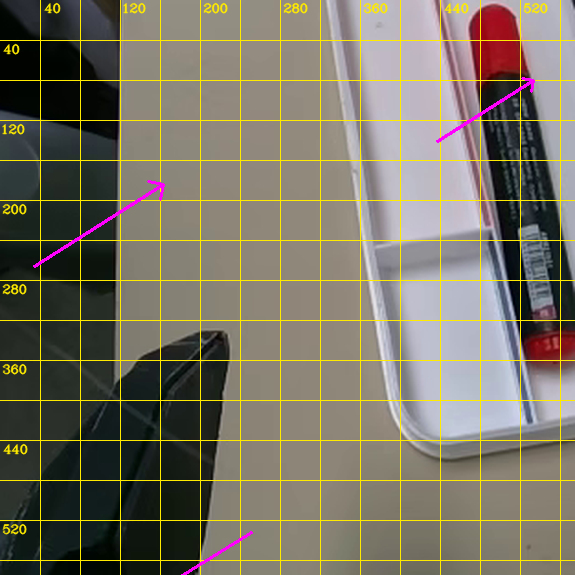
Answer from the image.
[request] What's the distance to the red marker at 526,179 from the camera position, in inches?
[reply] about 8.7 in
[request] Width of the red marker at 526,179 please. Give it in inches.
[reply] about 0.7 in
